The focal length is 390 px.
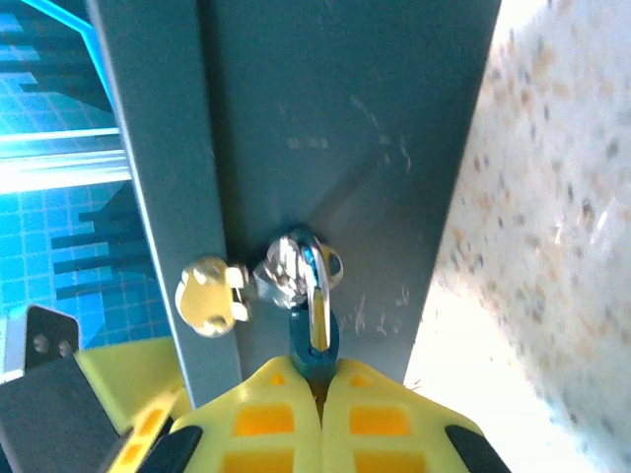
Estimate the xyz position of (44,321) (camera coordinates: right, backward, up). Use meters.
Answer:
(-0.146, -0.205, -0.044)

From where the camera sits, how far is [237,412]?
0.07 meters

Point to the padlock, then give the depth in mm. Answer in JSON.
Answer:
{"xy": [314, 347], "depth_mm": 83}

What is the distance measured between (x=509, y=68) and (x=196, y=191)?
0.07 meters

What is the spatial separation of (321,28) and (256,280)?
54 mm

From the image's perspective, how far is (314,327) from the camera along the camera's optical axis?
8.2cm

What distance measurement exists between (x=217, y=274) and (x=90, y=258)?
2.188ft

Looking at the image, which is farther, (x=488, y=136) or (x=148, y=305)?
(x=148, y=305)

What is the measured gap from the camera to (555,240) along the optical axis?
2.91 inches

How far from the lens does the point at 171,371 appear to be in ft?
0.48

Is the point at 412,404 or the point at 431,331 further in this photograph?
the point at 431,331

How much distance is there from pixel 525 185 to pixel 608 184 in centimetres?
1.7

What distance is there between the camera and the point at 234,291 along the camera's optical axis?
0.296 ft

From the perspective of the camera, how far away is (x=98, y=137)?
0.62 metres

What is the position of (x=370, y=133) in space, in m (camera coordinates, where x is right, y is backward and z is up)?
(0.011, -0.083, 0.023)

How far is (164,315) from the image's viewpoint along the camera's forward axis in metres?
0.65

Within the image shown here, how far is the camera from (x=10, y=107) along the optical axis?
51.8 cm

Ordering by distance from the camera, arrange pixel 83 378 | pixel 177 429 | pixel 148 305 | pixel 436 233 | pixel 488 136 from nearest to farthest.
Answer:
pixel 177 429 < pixel 488 136 < pixel 436 233 < pixel 83 378 < pixel 148 305

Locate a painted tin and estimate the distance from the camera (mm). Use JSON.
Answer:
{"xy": [345, 148], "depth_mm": 83}
